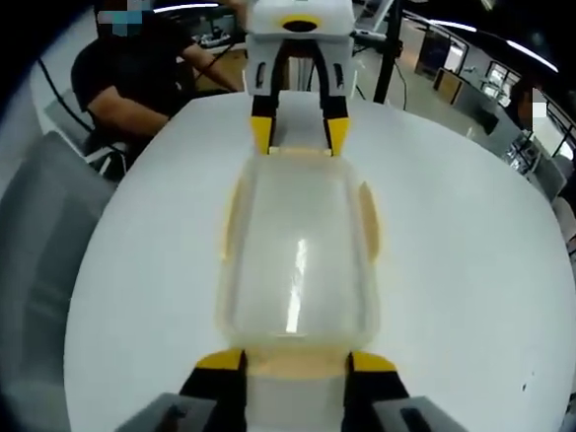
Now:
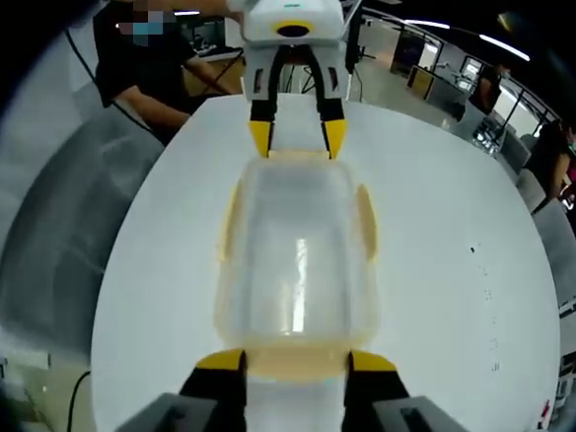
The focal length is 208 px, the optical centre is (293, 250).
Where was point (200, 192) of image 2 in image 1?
[133, 321]
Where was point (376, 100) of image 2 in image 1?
[400, 101]
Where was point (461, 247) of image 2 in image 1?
[512, 389]
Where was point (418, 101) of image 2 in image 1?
[444, 105]
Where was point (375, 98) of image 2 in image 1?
[400, 99]
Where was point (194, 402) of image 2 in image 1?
on the gripper
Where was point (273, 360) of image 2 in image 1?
moved
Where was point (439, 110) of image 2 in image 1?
[465, 117]
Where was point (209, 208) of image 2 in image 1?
[146, 362]
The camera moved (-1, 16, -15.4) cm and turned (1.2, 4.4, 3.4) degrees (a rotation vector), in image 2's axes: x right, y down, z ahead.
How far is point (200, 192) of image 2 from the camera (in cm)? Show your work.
In image 1: (133, 321)
Lens distortion: too large to triangulate
Estimated depth ≈ 27.8 cm
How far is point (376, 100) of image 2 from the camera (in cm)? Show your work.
In image 1: (400, 101)
Lens distortion: too large to triangulate
Estimated depth ≈ 218.9 cm
